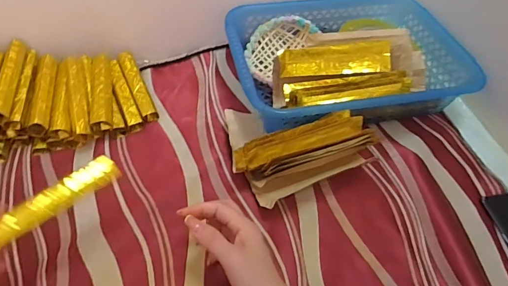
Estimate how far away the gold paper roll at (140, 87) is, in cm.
57.7
